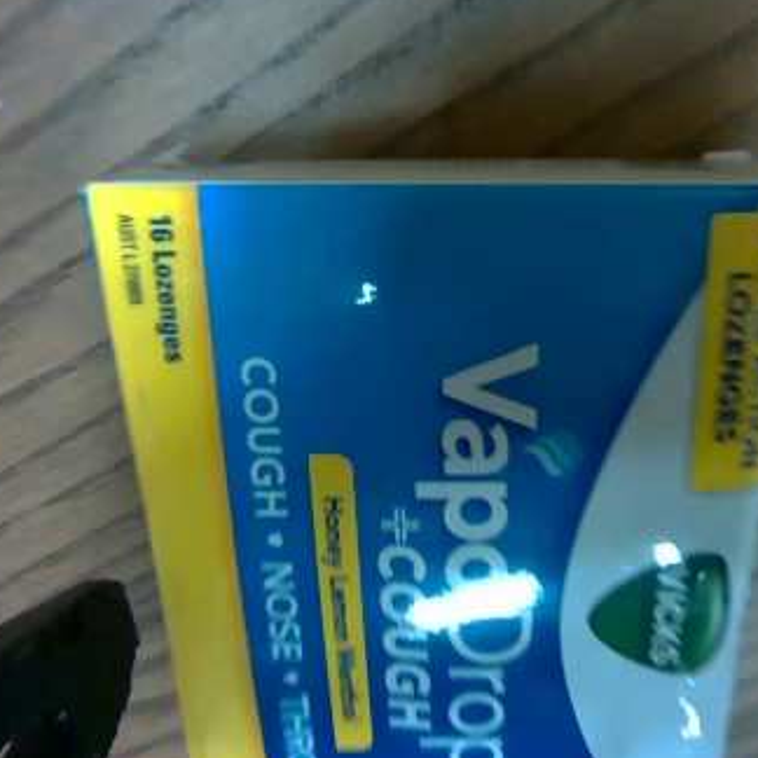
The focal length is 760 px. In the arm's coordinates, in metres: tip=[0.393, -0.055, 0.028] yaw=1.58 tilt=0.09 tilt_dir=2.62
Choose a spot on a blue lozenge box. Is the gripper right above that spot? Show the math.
Blue lozenge box: at (455, 352)
Where the gripper would land: (479, 603)
Gap right in the picture ≈ -0.003 m
Gap up in the picture ≈ 0.034 m
Picture right, in the arm's axes = (cos(yaw), sin(yaw)) = (cos(1.58), sin(1.58)) = (-0.009, 1.000)
Picture up, in the arm's axes = (-sin(yaw), cos(yaw)) = (-1.000, -0.009)
Move = gap right × picture right + gap up × picture up = -0.003 × (-0.009, 1.000) + 0.034 × (-1.000, -0.009) = (-0.034, -0.003) m
Target = tip + move = (0.393, -0.055) + (-0.034, -0.003) = (0.359, -0.058) m
Distance to move = √((-0.034)² + (-0.003)²) = 0.034 m
Lined up (within 0.02 m)? 0.034 ≥ 0.02, so no
